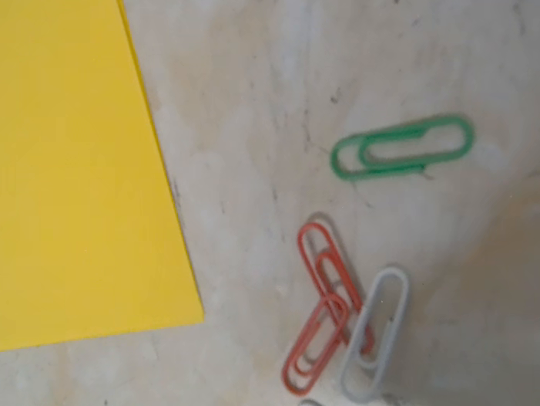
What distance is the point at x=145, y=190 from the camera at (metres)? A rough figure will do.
around 0.14 metres
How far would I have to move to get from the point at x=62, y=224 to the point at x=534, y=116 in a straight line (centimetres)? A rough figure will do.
around 13 centimetres
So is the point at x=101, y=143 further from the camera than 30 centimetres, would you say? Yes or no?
no
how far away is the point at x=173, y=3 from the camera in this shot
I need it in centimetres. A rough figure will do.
around 12 centimetres
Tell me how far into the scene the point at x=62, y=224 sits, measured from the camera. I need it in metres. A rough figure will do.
around 0.16 metres
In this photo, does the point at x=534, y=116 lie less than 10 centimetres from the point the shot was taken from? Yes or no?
yes
